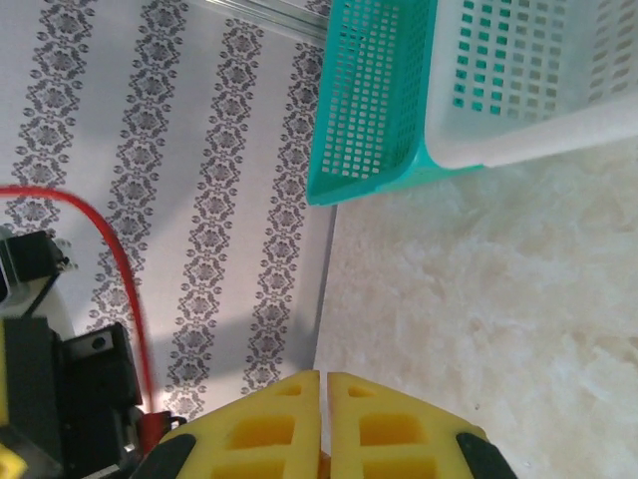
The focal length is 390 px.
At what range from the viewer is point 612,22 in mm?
265

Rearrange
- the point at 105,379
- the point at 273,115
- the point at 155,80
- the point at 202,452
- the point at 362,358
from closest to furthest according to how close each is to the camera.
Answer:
the point at 202,452, the point at 105,379, the point at 362,358, the point at 155,80, the point at 273,115

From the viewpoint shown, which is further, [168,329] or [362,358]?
[168,329]

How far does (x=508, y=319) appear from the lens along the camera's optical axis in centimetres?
31.6

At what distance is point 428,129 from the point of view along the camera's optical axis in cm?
27.6

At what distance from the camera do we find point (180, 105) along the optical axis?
0.67 meters

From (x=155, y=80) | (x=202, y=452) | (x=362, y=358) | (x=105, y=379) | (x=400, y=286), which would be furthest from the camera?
(x=155, y=80)

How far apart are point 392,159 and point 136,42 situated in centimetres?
47.4

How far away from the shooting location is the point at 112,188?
25.15 inches

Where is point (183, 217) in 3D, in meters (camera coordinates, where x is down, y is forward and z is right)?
(-0.046, 0.681, -0.235)

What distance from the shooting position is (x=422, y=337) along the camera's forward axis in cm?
41.8

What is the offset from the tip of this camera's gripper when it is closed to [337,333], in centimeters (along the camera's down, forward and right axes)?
(10.6, 52.5, 2.8)

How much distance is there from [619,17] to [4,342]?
0.38 meters

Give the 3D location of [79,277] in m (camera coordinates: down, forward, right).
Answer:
(0.055, 0.625, -0.386)

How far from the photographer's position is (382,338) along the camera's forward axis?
49.2 centimetres

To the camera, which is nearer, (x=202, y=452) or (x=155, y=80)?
(x=202, y=452)

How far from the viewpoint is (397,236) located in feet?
1.63

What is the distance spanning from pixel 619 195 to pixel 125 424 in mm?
309

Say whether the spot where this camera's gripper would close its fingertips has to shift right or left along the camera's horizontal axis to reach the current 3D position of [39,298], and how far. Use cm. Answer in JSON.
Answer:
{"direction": "left", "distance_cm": 14.0}

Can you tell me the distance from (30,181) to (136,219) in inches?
6.27

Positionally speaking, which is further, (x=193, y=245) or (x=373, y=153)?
(x=193, y=245)

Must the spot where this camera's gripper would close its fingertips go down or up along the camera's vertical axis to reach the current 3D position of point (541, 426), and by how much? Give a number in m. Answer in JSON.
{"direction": "down", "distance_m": 0.094}

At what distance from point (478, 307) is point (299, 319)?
457 mm

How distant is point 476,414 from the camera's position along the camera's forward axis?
33.3 cm

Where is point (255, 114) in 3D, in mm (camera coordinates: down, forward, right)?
(-238, 720, -117)

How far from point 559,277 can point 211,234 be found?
55.6 centimetres

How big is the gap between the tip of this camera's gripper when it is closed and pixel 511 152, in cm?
17.1
